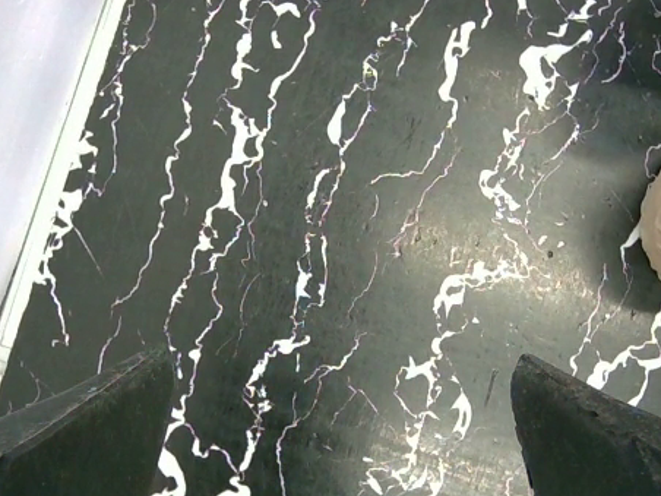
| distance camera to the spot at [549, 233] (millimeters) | 353 |
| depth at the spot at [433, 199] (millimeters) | 356 |
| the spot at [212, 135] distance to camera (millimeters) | 362 |
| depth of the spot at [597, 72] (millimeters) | 359 |
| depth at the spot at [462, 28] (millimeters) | 363 |
